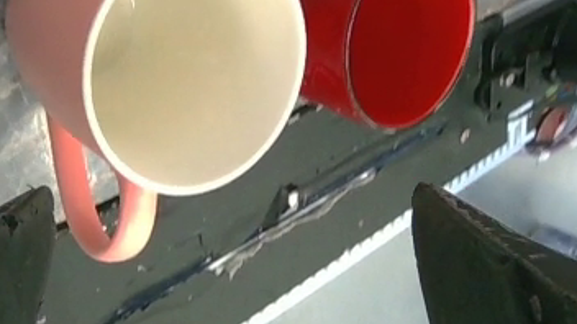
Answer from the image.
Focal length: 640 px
- the pink mug near (x=158, y=38) distance from fingertips (millimetres): 128
